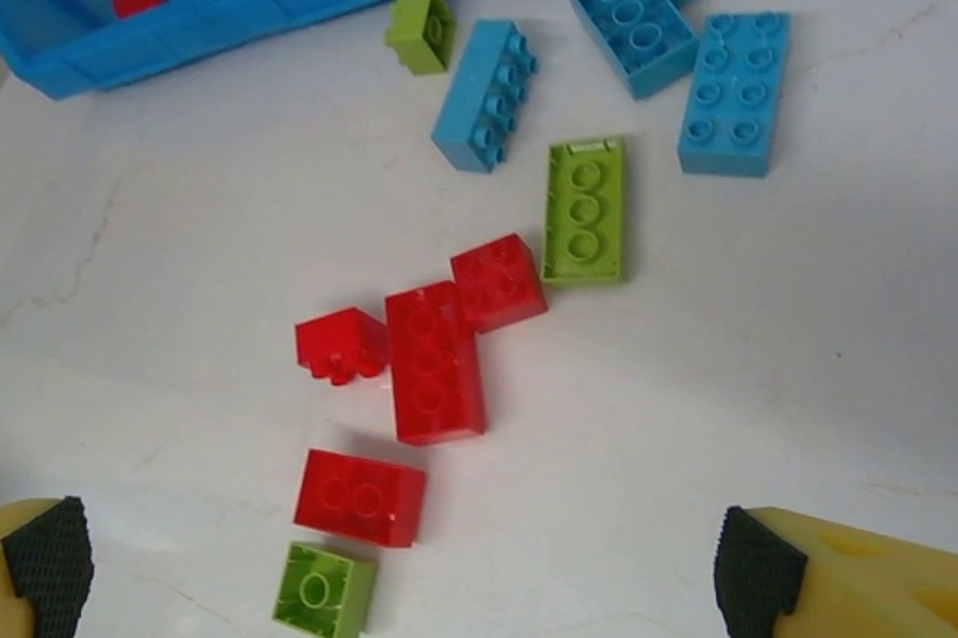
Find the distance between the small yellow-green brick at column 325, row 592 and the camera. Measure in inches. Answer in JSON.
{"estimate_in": 11.7}
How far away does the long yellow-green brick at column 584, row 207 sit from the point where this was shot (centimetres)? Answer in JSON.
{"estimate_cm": 30.6}
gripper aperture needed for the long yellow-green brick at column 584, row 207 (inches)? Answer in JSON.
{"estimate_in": 1.3}
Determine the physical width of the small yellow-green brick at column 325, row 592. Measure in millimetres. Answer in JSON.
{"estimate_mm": 37}
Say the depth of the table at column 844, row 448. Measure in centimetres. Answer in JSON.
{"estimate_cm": 24.2}
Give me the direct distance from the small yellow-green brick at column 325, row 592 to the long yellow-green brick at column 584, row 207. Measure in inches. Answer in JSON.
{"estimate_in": 7.6}
